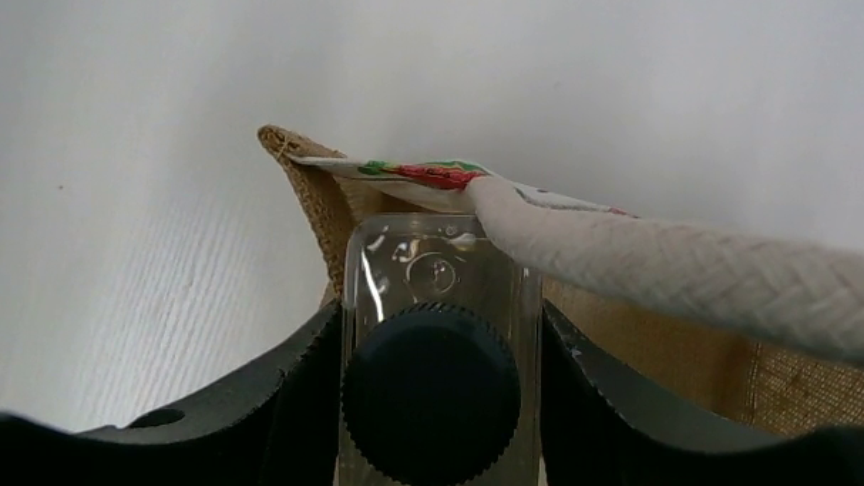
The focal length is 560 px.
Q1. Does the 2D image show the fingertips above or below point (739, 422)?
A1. Above

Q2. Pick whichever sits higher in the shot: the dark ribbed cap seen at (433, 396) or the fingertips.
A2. The fingertips

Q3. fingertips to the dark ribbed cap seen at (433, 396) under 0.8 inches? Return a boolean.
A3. False

